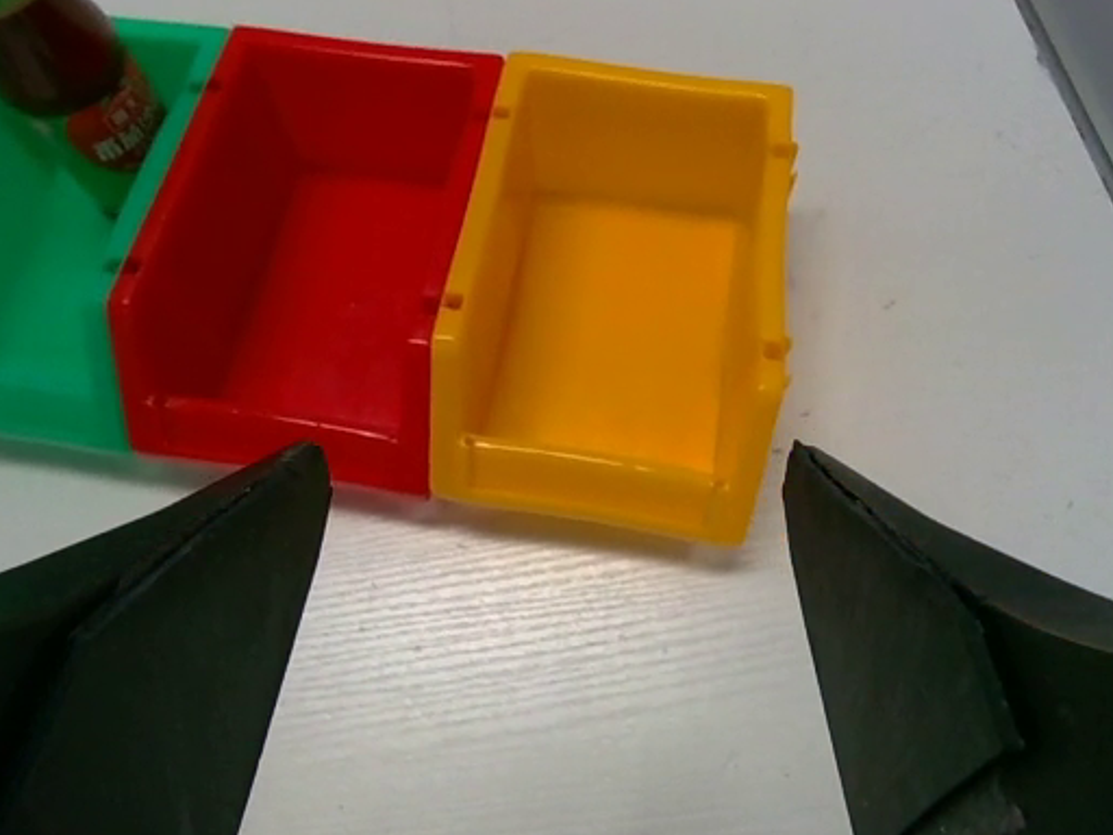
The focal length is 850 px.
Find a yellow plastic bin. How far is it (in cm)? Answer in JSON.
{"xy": [611, 331], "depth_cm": 38.4}
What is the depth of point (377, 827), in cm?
30.1
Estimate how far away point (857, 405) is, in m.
0.369
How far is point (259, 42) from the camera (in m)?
0.358
